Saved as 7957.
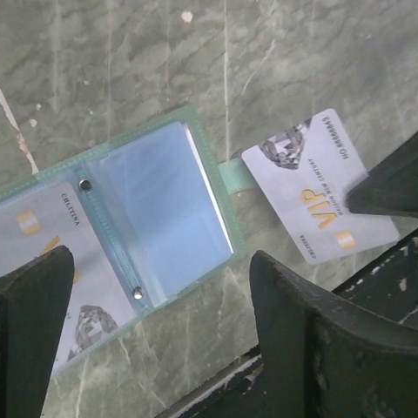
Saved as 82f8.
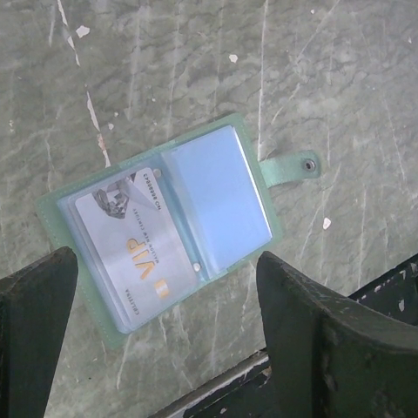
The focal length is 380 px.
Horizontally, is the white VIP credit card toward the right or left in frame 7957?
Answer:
right
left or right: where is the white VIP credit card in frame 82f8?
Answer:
left
